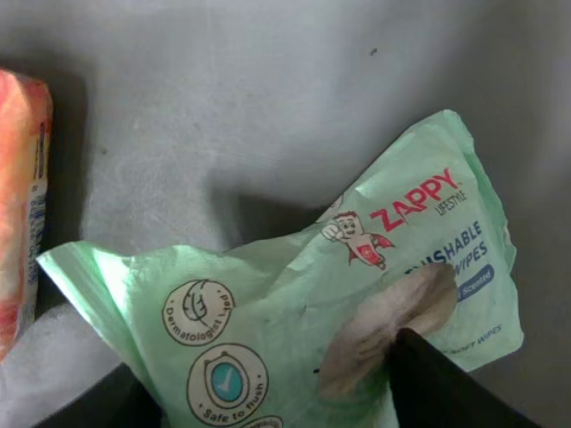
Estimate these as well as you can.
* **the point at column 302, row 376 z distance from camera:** 8.3 cm
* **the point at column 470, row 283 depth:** 11.0 cm
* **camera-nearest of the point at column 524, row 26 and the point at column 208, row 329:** The point at column 208, row 329
